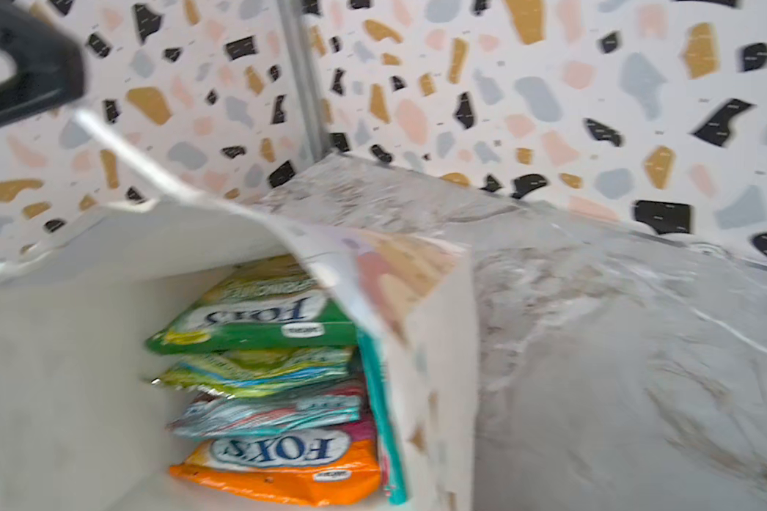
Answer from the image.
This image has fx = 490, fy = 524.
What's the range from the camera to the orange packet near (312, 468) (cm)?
30.5
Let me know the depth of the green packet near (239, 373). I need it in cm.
31.4
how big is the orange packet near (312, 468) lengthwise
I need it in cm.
12.2
